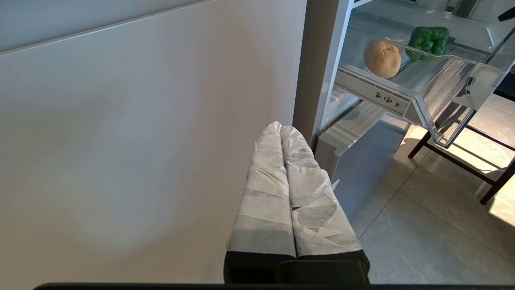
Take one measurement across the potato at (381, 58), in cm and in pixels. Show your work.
Real size ≈ 8.1 cm
Edges: (364, 53), (400, 65)
Apparent size = √((400 − 364)² + (65 − 53)²) = 38 px
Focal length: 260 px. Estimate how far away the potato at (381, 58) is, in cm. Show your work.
Depth = focal length × real size ÷ apparent size = 260 × 8.1 ÷ 38 = 55.4 cm
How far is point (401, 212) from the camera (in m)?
1.298
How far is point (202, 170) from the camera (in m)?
0.372
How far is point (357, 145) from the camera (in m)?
0.578
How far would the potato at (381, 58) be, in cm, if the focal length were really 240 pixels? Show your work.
Depth = focal length × real size ÷ apparent size = 240 × 8.1 ÷ 38 = 51.2 cm
